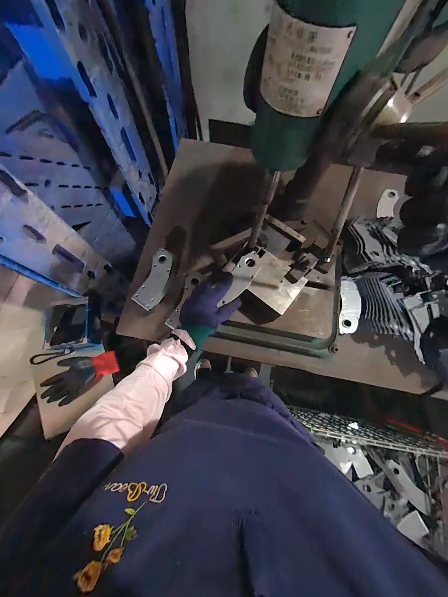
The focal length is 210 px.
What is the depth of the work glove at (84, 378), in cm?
67.8
